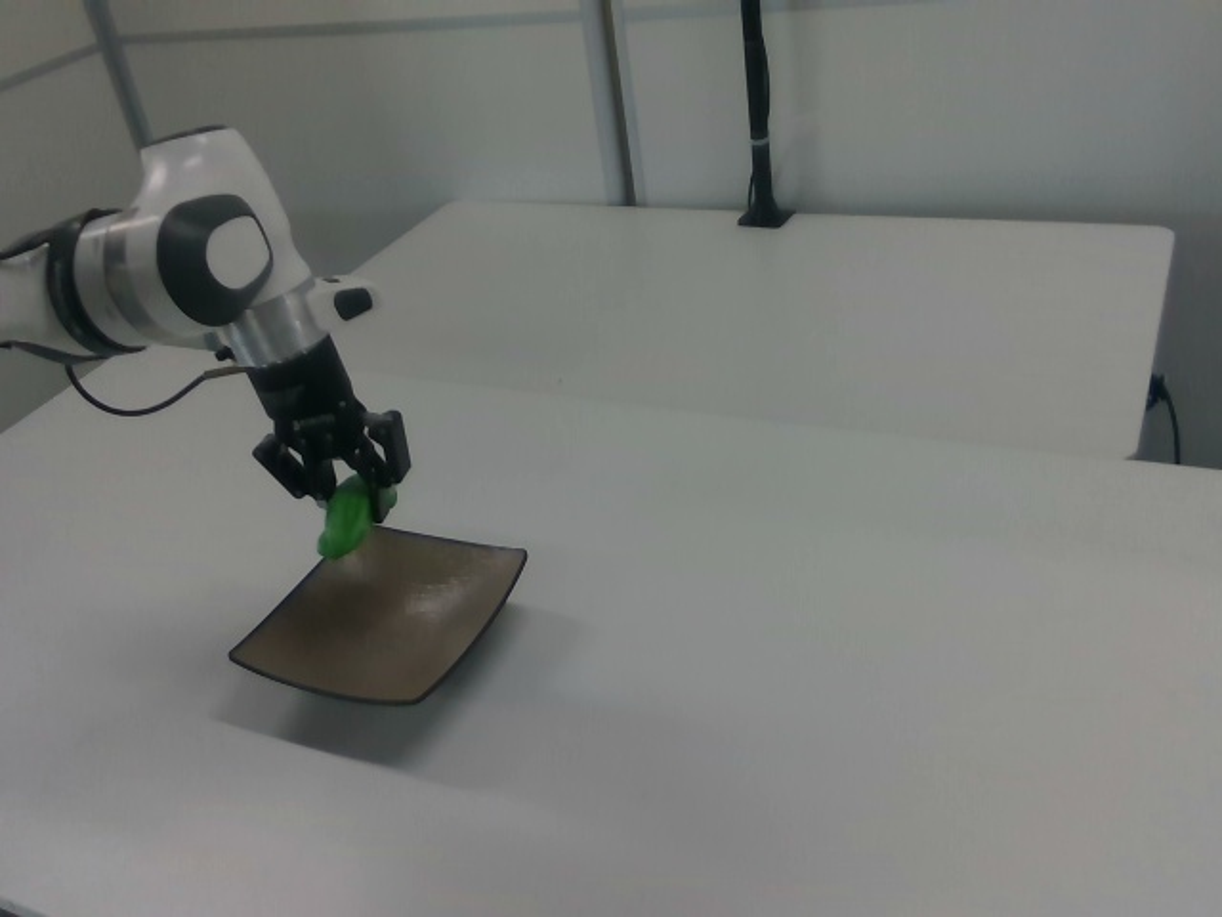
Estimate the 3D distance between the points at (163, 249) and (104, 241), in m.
0.053
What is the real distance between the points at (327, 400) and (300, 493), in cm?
11.2
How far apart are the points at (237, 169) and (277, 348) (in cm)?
14.0
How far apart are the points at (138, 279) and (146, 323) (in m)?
0.035
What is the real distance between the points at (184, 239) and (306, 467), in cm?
26.0
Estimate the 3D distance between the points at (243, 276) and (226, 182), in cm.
8.0
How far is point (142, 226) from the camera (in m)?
0.804
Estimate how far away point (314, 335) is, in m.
0.934
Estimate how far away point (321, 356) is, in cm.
95.0
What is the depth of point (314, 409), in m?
0.954
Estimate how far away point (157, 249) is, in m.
0.793
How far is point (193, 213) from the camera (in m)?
0.816
